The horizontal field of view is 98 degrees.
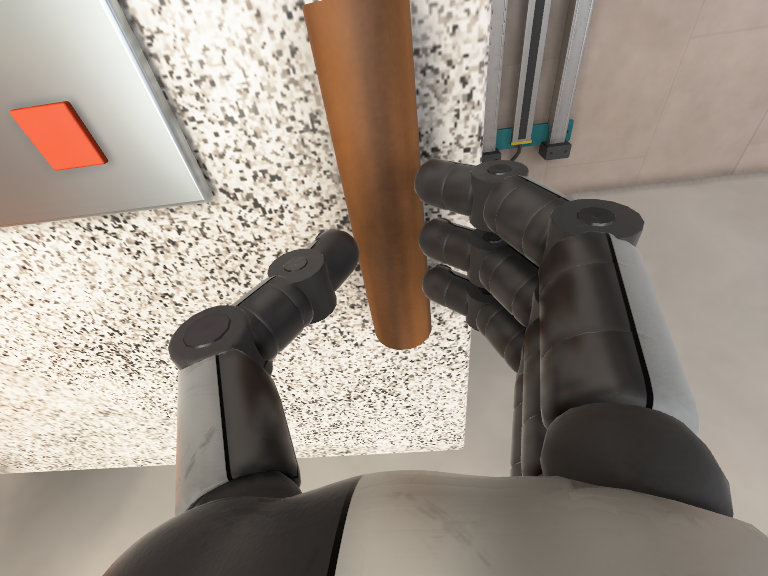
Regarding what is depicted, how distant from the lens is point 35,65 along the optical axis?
0.134 metres

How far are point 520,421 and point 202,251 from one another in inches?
7.58

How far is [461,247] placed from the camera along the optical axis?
11.6cm

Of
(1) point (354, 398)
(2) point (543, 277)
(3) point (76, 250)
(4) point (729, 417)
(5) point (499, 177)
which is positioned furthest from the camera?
(4) point (729, 417)

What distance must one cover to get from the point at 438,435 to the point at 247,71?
34.9cm

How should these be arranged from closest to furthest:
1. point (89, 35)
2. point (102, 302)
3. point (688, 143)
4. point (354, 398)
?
point (89, 35), point (102, 302), point (354, 398), point (688, 143)

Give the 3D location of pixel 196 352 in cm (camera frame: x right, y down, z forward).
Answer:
(-4.8, 1.7, 8.6)

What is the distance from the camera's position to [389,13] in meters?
0.103

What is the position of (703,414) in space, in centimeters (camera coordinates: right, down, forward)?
(52.3, 20.7, 54.9)

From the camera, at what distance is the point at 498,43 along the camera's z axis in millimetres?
832

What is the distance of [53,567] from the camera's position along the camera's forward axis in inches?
19.85

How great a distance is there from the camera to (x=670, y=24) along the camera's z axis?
2.751 feet

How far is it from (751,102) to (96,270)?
59.87 inches

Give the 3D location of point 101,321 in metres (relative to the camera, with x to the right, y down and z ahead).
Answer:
(-0.204, 0.024, 0.243)

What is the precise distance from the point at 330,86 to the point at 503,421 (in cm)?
59.9

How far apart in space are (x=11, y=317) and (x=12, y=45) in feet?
0.661

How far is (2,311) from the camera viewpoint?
23.6cm

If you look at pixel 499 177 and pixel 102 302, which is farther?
pixel 102 302

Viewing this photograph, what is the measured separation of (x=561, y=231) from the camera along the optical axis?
70mm

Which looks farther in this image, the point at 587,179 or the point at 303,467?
the point at 587,179

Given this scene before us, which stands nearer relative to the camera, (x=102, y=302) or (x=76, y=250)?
(x=76, y=250)

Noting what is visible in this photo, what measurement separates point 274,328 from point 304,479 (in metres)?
0.554

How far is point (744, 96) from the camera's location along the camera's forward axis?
0.942 m
